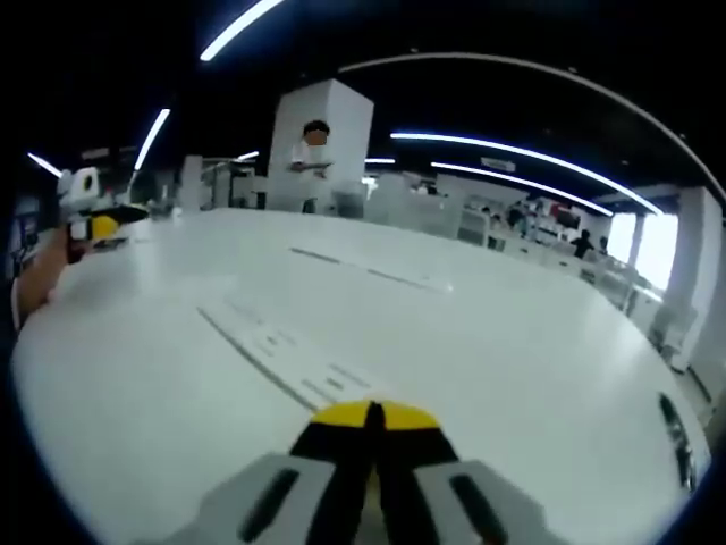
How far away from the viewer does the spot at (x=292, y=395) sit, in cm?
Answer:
Maybe 11.7 centimeters.
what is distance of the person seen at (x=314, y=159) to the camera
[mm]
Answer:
Depth: 2238 millimeters.
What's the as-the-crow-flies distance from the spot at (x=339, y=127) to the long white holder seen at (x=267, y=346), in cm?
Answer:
roughly 288.3 centimeters
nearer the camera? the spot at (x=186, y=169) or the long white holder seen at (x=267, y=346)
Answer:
That would be the long white holder seen at (x=267, y=346).
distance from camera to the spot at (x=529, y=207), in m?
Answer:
It's roughly 3.960 meters from the lens.
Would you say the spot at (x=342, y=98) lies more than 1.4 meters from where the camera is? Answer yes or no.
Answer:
yes
